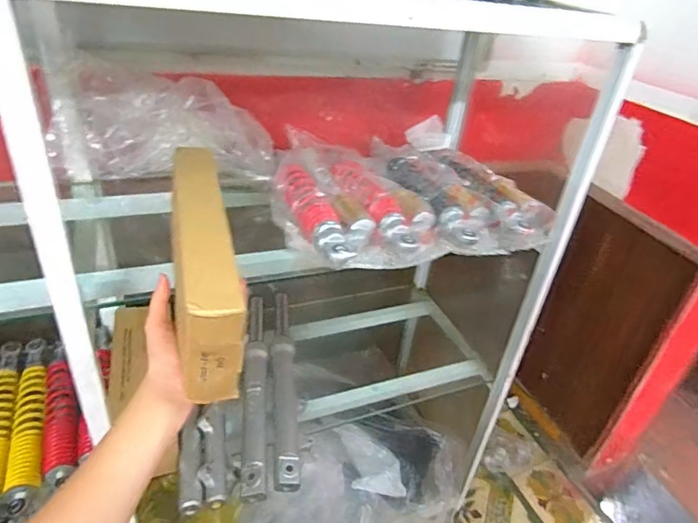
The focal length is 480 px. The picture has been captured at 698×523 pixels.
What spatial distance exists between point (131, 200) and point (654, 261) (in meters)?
1.076

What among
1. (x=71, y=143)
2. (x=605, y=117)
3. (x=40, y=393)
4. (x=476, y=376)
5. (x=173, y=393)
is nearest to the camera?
(x=173, y=393)

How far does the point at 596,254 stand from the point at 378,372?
0.664 metres

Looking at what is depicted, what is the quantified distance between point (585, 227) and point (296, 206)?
855 mm

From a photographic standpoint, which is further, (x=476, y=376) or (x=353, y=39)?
(x=476, y=376)

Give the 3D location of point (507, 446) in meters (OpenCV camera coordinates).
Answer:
(0.470, 0.551, 1.414)

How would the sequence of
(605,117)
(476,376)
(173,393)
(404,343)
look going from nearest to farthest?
(173,393), (605,117), (476,376), (404,343)

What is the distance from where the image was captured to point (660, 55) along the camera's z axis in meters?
1.054

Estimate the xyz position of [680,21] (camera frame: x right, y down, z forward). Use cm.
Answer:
(71.5, -51.9, 101.4)

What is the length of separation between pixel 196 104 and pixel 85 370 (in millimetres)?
442

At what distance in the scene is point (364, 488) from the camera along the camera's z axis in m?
1.119

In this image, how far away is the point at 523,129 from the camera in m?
1.263

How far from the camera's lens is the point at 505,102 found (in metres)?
1.225

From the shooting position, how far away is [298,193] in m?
0.778

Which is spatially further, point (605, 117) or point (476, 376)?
point (476, 376)

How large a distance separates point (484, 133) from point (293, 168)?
1.957 feet

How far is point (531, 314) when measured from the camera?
0.901 meters

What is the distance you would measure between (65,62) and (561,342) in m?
1.324

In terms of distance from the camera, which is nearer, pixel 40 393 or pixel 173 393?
pixel 173 393

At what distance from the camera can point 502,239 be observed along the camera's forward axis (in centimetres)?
80.0

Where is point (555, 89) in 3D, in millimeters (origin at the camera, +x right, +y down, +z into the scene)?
(538, -448, 1236)

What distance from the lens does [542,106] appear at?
124.9 cm

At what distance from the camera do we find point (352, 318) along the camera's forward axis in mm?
1188
